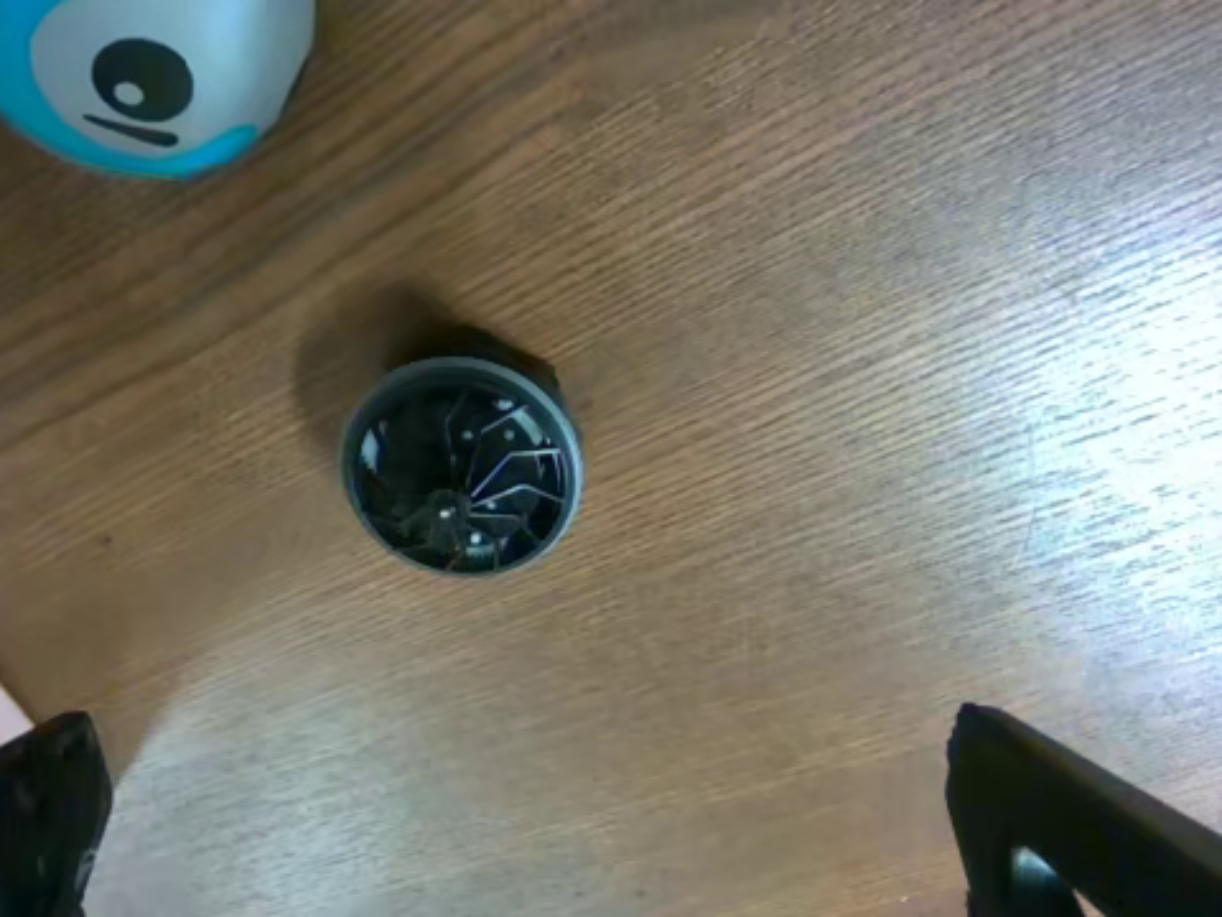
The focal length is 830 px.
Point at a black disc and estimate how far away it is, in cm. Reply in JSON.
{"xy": [459, 469], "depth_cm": 17.4}
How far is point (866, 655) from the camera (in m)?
0.21
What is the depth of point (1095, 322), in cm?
17.1
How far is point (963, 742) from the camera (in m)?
0.09
